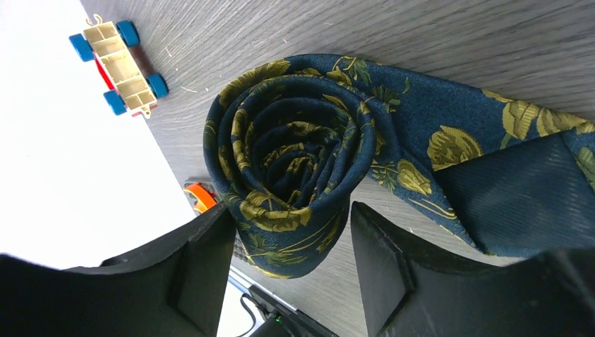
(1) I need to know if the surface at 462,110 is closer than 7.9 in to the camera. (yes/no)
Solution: yes
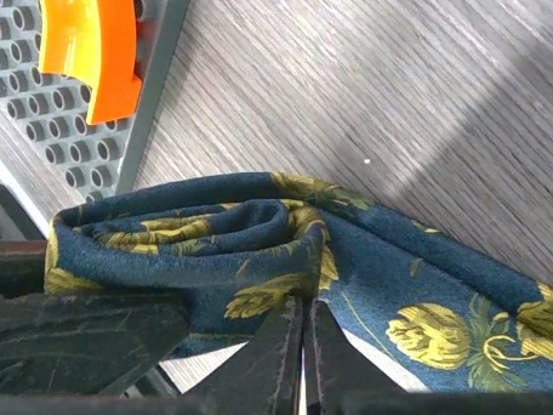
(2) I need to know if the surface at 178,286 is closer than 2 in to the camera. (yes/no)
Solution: no
